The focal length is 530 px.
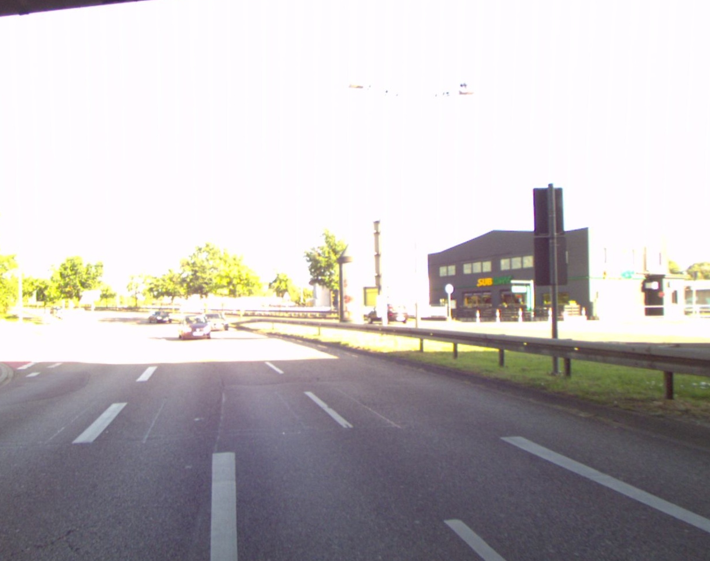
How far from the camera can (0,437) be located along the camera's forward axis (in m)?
6.58

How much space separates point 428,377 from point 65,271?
2001 inches

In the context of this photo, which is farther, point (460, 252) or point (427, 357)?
point (460, 252)

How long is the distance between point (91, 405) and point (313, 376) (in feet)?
17.1

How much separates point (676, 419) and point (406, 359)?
304 inches

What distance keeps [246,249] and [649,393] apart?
149ft

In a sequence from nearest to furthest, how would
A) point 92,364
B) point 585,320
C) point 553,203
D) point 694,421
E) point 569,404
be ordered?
point 694,421
point 569,404
point 553,203
point 92,364
point 585,320

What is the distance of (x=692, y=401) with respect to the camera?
27.2 feet

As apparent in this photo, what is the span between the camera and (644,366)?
7.71 meters

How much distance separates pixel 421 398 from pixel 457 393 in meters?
0.79

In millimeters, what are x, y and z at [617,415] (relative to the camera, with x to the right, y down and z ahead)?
(3225, 1754, 7461)

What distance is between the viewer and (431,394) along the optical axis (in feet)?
32.4

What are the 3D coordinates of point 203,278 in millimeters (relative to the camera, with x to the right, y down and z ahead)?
(-17398, -210, 57601)

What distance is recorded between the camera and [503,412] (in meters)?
8.37

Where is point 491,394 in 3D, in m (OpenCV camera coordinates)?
(2.26, 2.03, 9.86)

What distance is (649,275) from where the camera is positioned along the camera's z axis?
1971 inches

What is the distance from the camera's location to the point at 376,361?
15713 mm

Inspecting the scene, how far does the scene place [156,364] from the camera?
53.4 ft

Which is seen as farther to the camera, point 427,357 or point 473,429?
point 427,357

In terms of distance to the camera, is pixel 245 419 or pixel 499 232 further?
pixel 499 232

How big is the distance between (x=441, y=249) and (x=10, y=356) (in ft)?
150

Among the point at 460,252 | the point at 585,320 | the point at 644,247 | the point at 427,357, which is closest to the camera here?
the point at 427,357

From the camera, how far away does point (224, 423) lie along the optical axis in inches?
294
